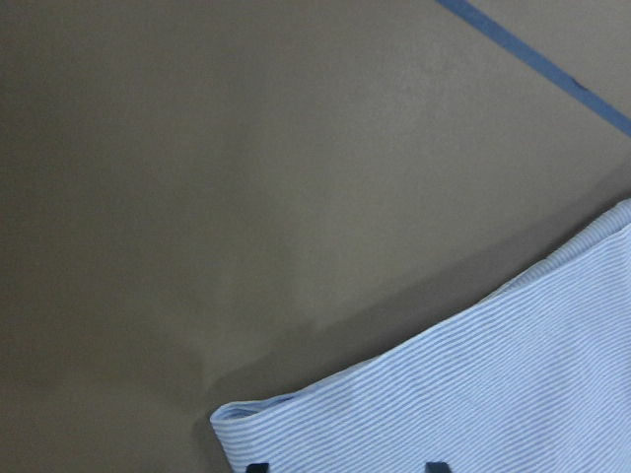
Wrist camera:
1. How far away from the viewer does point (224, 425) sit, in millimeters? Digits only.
170
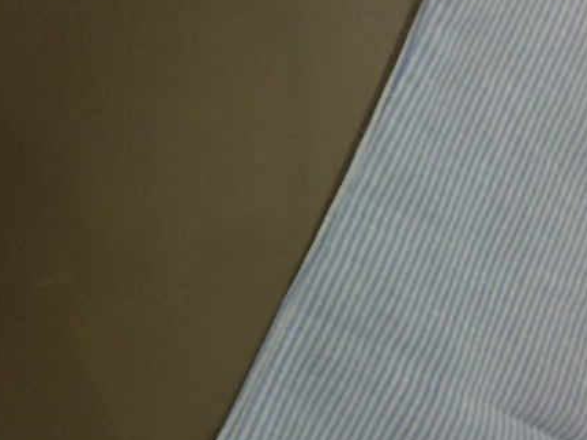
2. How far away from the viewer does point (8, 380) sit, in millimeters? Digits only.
147
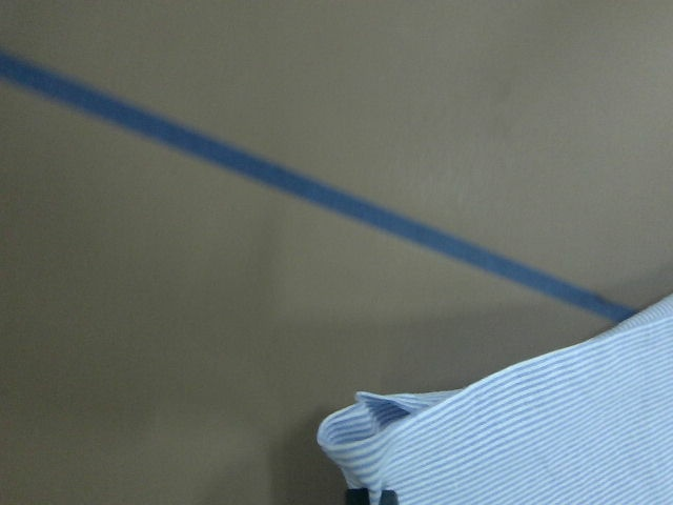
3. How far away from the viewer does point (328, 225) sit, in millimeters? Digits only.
210
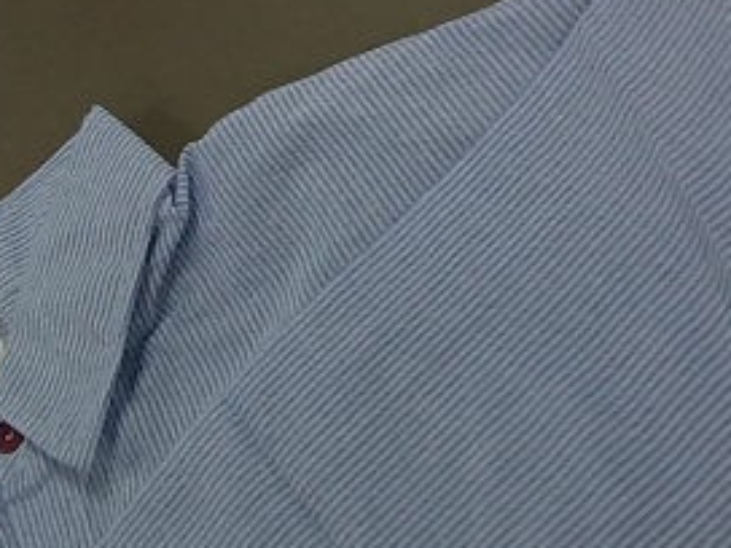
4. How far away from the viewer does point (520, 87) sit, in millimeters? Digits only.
365
